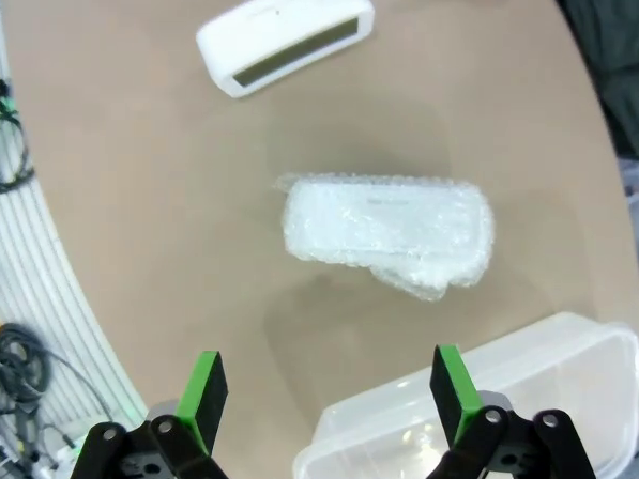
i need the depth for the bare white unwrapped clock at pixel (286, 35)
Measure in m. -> 0.259 metres.
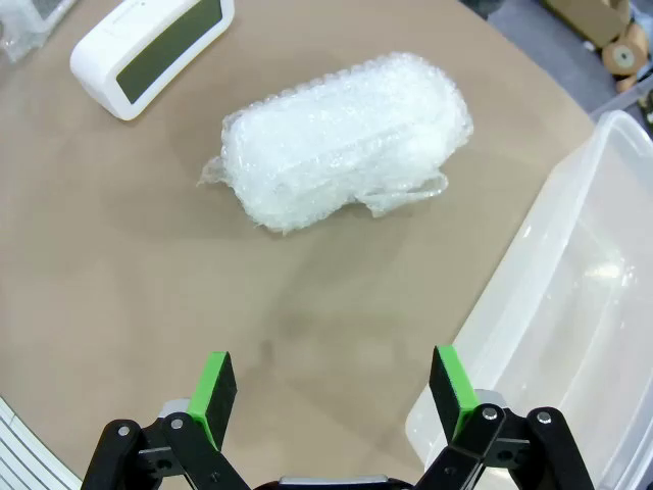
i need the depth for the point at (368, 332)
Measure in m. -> 0.267 metres.
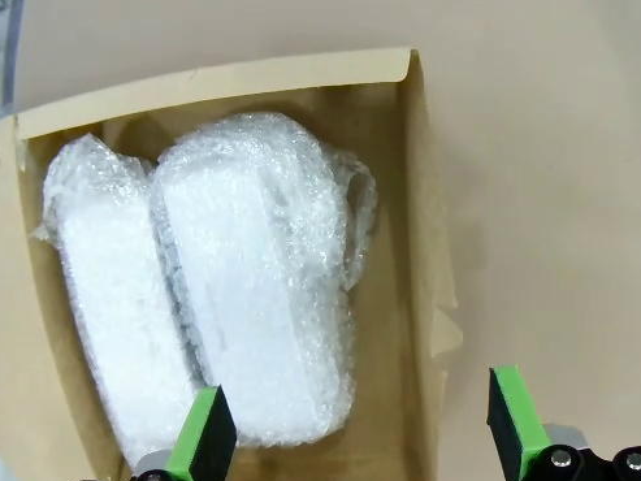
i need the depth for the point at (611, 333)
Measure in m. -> 0.271 metres.
